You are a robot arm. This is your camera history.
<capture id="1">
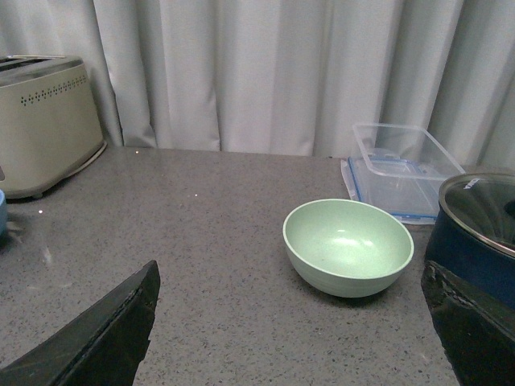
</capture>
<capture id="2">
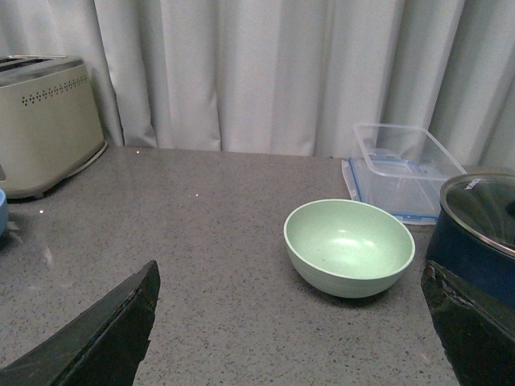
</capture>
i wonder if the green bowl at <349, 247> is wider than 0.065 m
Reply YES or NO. YES.
